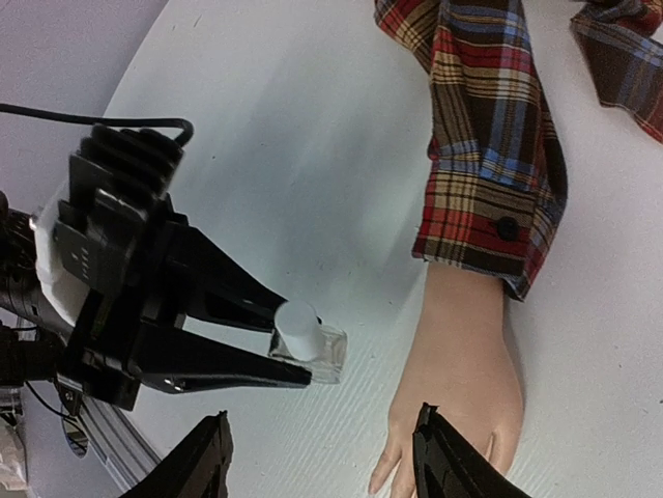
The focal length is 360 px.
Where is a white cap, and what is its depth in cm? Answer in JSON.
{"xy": [295, 321], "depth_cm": 12.8}
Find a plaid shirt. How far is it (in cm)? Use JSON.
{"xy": [495, 189], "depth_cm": 17.9}
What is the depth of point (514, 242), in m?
0.175
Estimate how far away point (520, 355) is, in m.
0.201
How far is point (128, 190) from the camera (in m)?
0.074
